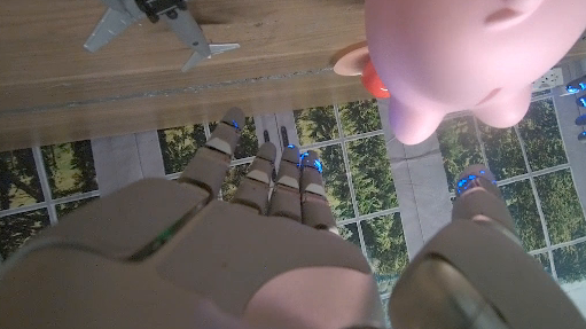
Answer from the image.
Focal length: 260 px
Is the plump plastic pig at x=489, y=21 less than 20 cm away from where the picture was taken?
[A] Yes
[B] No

[A]

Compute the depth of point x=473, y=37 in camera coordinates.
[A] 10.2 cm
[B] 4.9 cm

[A]

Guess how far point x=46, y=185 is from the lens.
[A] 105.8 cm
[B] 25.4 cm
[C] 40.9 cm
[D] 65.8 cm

[D]

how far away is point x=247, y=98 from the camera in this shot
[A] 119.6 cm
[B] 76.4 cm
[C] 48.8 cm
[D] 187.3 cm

[C]

